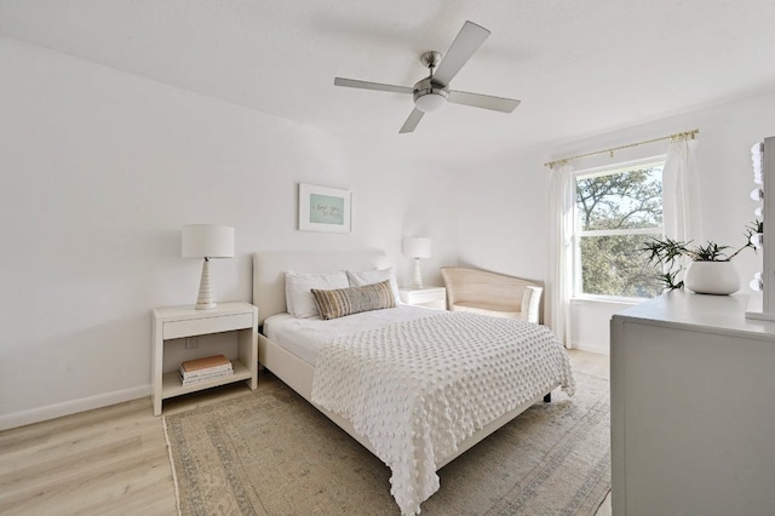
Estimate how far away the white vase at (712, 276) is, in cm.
138.0
